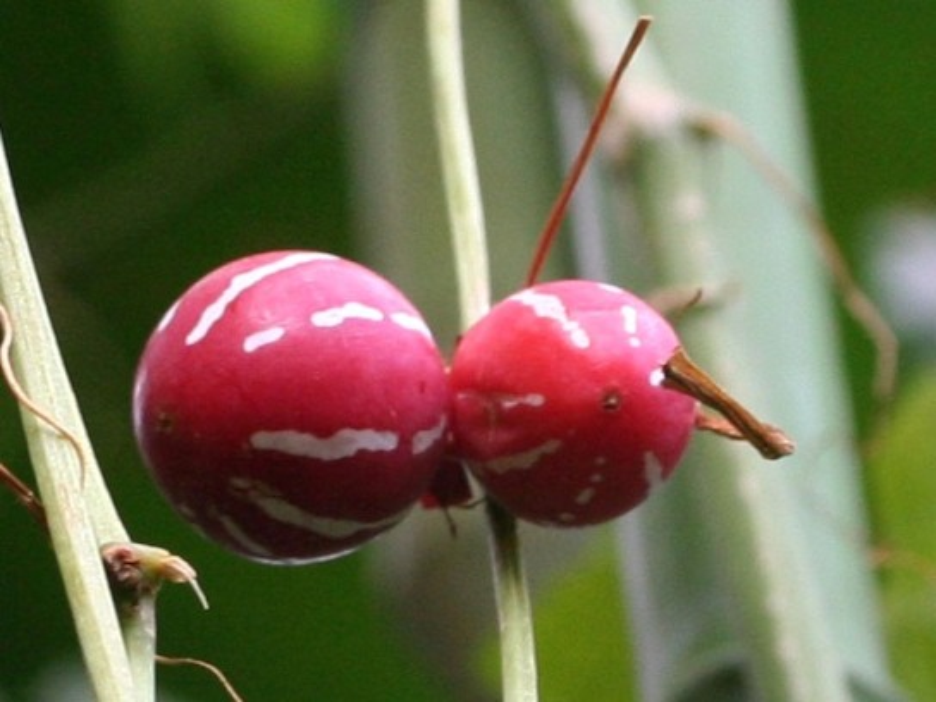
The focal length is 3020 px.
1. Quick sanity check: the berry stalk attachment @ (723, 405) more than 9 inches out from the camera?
nope
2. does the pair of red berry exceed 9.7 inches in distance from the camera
nope
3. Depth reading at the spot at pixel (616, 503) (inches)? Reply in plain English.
It's roughly 6.9 inches from the lens.
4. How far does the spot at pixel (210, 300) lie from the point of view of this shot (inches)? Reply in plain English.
It's about 6.7 inches away.
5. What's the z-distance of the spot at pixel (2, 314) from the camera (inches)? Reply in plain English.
That's 6.0 inches.
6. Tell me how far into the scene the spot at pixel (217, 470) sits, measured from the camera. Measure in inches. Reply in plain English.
6.7 inches.
